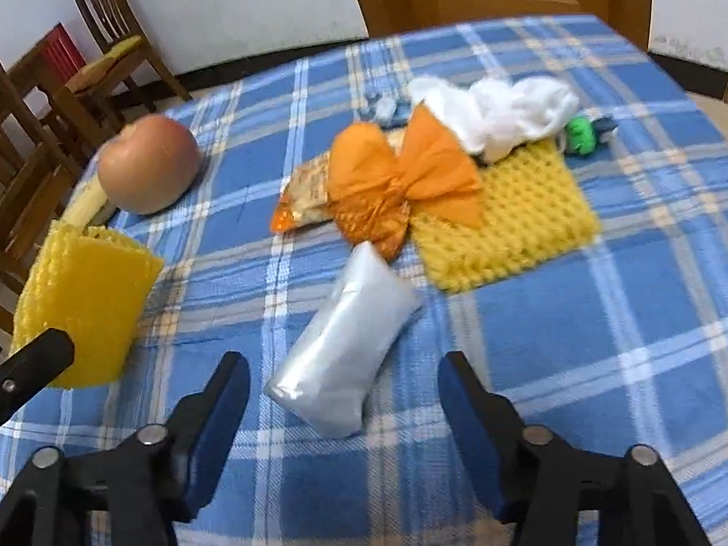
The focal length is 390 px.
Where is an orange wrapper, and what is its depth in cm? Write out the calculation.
Location: (395, 181)
Edge pixels: (327, 209), (469, 155)
Apparent span = √((469 − 327)² + (209 − 155)²) = 152 px
Real span ≈ 6.5 cm
Distance from the camera = focal length × real span / apparent span = 390 × 6.5 / 152 = 16.7 cm
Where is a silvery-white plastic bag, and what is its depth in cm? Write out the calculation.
Location: (344, 344)
Edge pixels: (303, 421), (399, 276)
Apparent span = √((399 − 303)² + (421 − 276)²) = 174 px
Real span ≈ 6.4 cm
Distance from the camera = focal length × real span / apparent span = 390 × 6.4 / 174 = 14.3 cm
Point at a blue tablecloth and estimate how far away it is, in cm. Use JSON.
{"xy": [562, 358], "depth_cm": 12.9}
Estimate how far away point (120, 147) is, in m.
0.222
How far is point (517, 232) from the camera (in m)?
0.152
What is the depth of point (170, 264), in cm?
22.5
